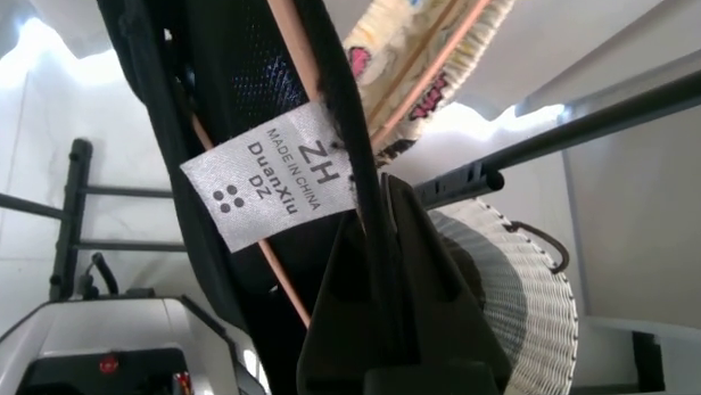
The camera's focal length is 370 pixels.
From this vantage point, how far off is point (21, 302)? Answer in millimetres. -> 873 mm.
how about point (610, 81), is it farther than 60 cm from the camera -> Yes.
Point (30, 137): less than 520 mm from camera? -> No.
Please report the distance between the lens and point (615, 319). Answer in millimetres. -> 1196 mm.
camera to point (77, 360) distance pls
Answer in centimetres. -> 68.7 cm.
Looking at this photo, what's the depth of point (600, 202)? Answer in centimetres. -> 126.5 cm.
